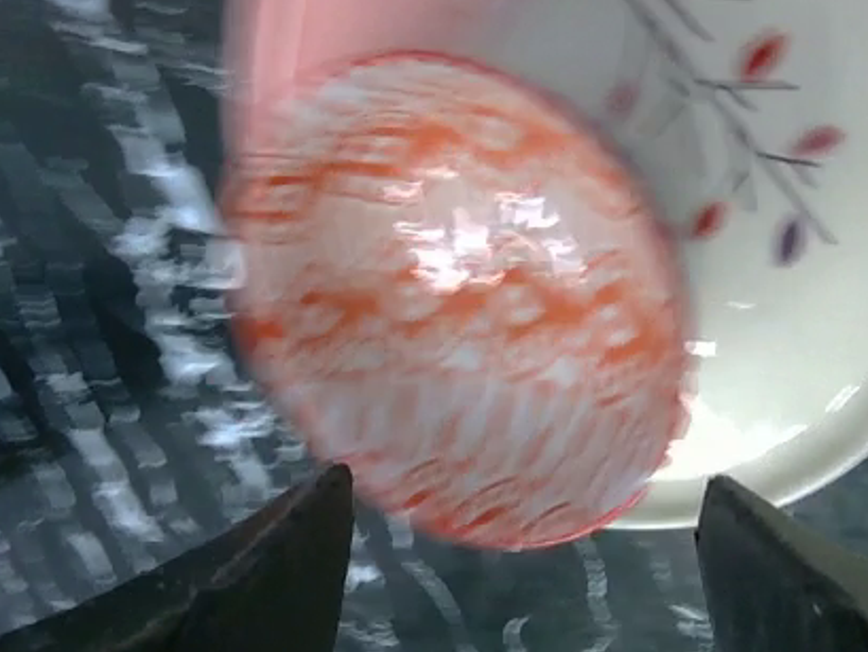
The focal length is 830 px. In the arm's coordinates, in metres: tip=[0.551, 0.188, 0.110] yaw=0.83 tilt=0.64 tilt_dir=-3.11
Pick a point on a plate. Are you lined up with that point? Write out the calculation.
Plate: at (782, 32)
Going straight down, the gripper lands at: (608, 396)
Gap right in the image ≈ 0.019 m
Gap up in the image ≈ 0.073 m
Image right, in the arm's axes = (cos(yaw), sin(yaw)) = (cos(0.83), sin(0.83)) = (0.675, 0.738)
Image up, in the arm's axes = (-sin(yaw), cos(yaw)) = (-0.738, 0.675)
Move = gap right × image right + gap up × image up = 0.019 × (0.675, 0.738) + 0.073 × (-0.738, 0.675) = (-0.041, 0.063) m
New position = tip + move = (0.551, 0.188) + (-0.041, 0.063) = (0.510, 0.251) m
Distance to move = √((-0.041)² + 0.063²) = 0.075 m
Lined up (within 0.02 m)? 0.075 ≥ 0.02, so no
